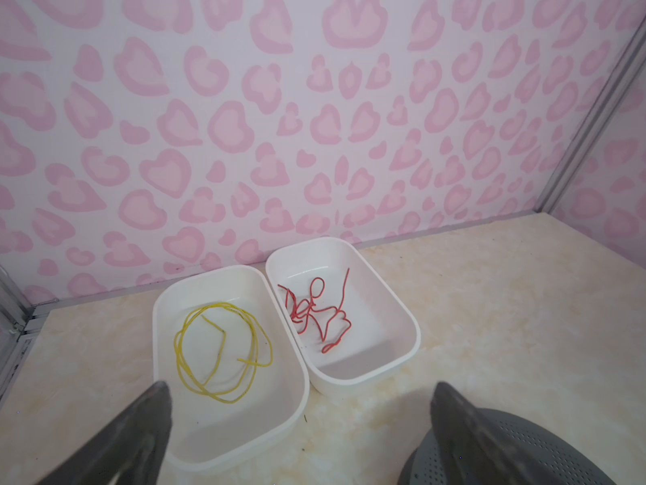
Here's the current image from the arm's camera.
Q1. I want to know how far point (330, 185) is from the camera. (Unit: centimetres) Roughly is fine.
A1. It's 53cm away.

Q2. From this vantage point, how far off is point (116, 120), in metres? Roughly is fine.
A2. Around 0.35m.

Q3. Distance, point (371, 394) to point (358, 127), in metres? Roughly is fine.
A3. Roughly 0.40m.

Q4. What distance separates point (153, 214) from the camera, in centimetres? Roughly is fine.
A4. Somewhere near 43cm.

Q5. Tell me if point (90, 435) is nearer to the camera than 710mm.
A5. yes

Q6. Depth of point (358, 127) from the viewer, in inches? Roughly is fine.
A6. Close to 19in.

